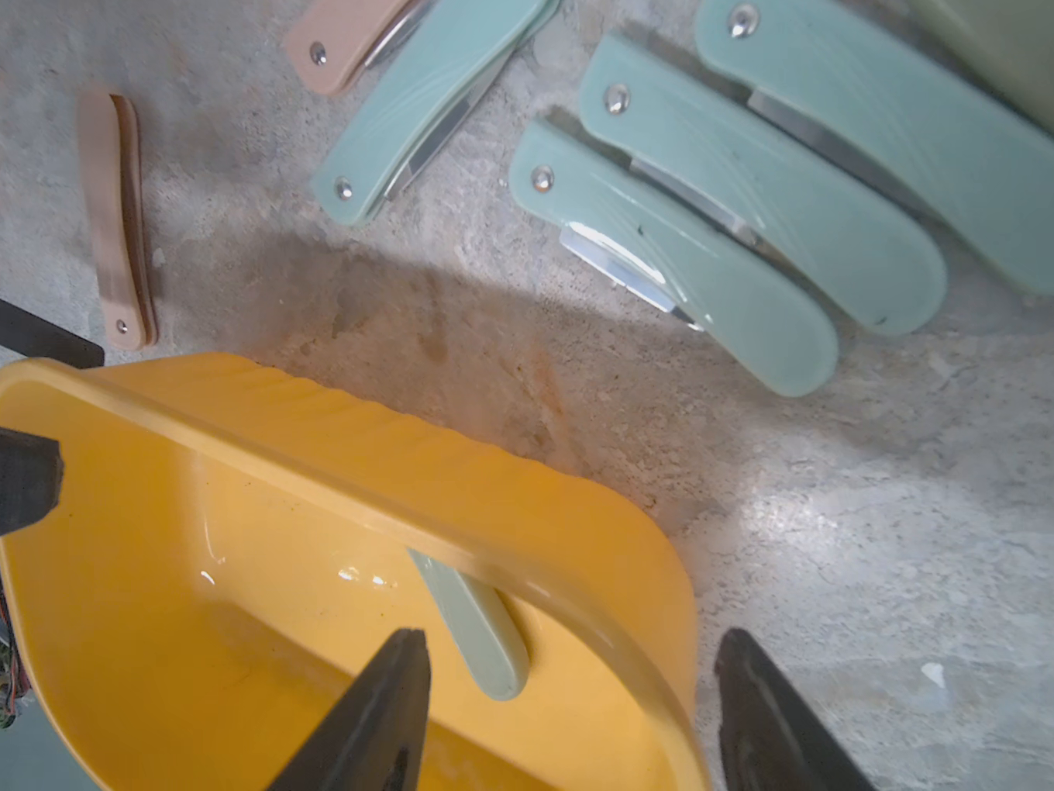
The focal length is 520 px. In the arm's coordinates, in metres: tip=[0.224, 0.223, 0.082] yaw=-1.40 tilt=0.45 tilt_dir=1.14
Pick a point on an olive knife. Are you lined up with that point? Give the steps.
Olive knife: at (479, 626)
Going straight down, the gripper lands at: (658, 479)
Gap right in the image ≈ -0.057 m
Gap up in the image ≈ -0.055 m
Image right, in the arm's axes = (cos(yaw), sin(yaw)) = (cos(-1.40), sin(-1.40)) = (0.170, -0.985)
Image up, in the arm's axes = (-sin(yaw), cos(yaw)) = (0.985, 0.170)
Move = gap right × image right + gap up × image up = -0.057 × (0.170, -0.985) + (-0.055) × (0.985, 0.170) = (-0.064, 0.047) m
New position = tip + move = (0.224, 0.223) + (-0.064, 0.047) = (0.160, 0.270) m
Distance to move = √((-0.064)² + 0.047²) = 0.079 m
Lined up (within 0.02 m)? 0.079 ≥ 0.02, so no
